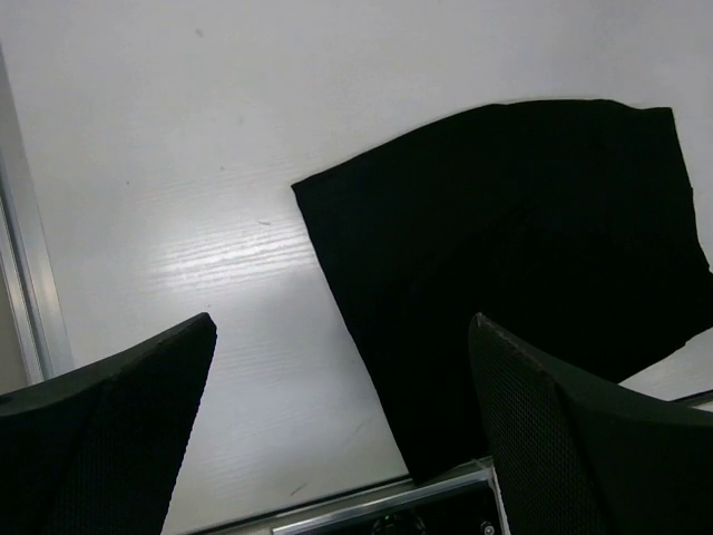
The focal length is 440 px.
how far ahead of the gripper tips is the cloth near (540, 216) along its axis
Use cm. 21.3
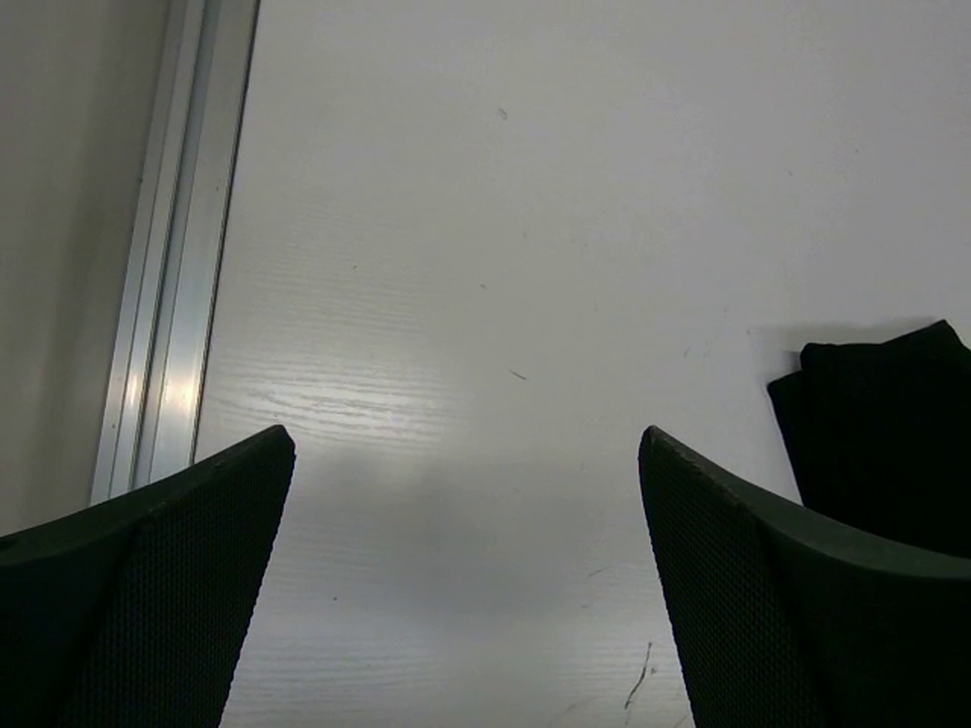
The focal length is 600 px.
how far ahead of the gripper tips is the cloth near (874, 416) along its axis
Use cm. 15.3
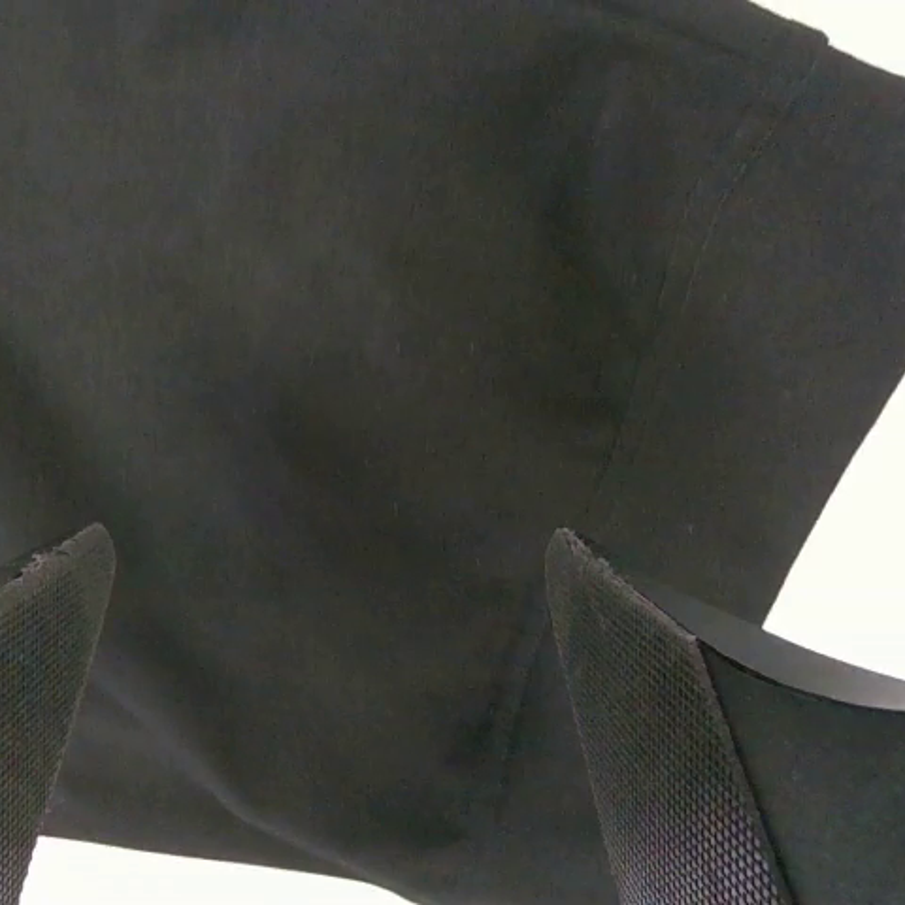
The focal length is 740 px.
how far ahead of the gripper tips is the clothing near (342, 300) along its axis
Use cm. 7.0
